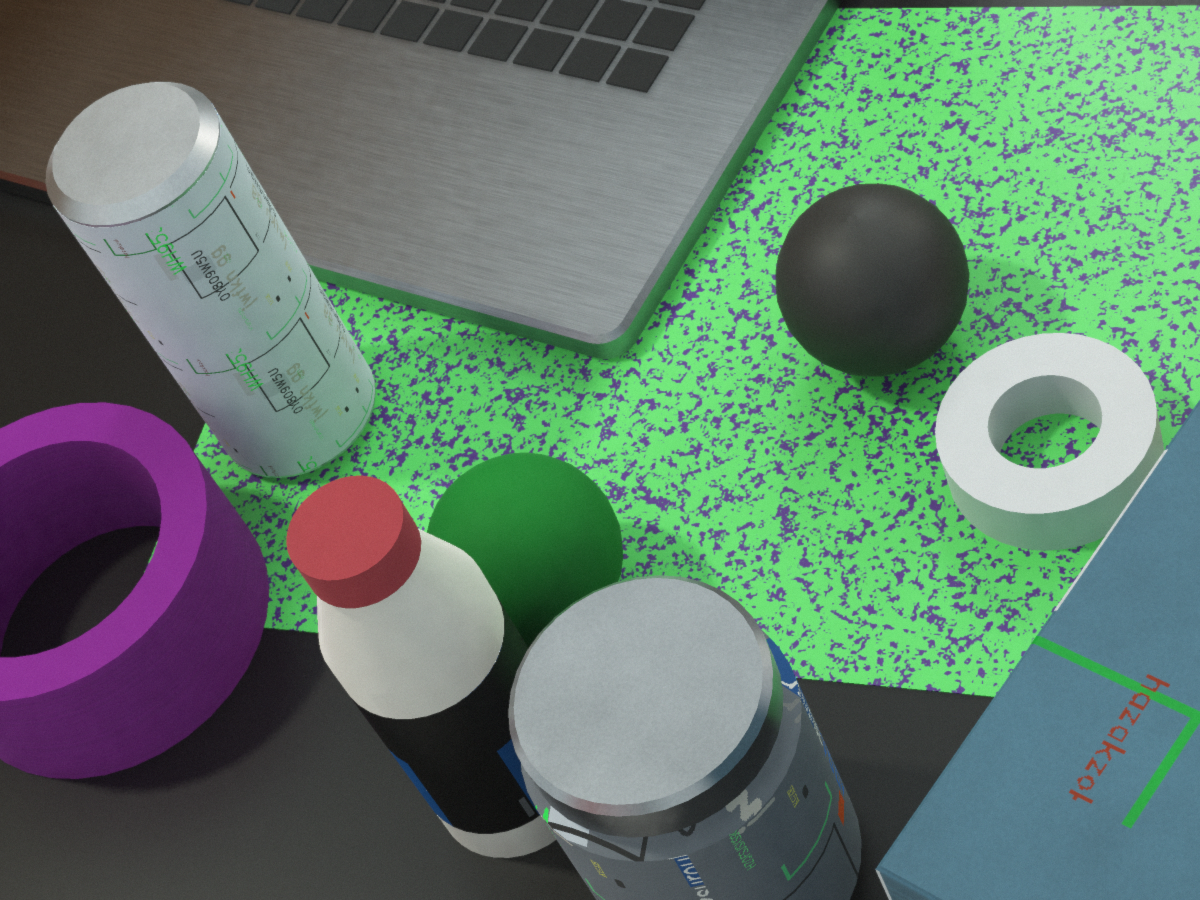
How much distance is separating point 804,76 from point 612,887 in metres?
0.33

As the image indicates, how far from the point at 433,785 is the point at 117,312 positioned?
268 mm

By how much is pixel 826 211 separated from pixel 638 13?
0.530 feet

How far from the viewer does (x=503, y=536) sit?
27.41 inches

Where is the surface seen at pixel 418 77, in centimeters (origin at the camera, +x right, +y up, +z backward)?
(-6.3, 12.9, -87.4)

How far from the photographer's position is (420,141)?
2.807 ft

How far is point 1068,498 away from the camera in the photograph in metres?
0.69

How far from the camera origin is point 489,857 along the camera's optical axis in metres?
0.70

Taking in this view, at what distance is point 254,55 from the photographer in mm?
905

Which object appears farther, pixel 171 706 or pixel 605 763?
pixel 171 706

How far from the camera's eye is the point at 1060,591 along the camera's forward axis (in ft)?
2.29

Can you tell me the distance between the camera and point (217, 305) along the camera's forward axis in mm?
731

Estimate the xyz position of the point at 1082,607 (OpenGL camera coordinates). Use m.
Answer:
(0.087, -0.028, -0.456)

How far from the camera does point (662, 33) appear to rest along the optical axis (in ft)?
2.79

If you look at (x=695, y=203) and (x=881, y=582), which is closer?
(x=881, y=582)

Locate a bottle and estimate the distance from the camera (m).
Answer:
[421,657], 0.624 m

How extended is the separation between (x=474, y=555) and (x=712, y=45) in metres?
0.23

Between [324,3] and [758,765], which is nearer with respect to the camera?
[758,765]
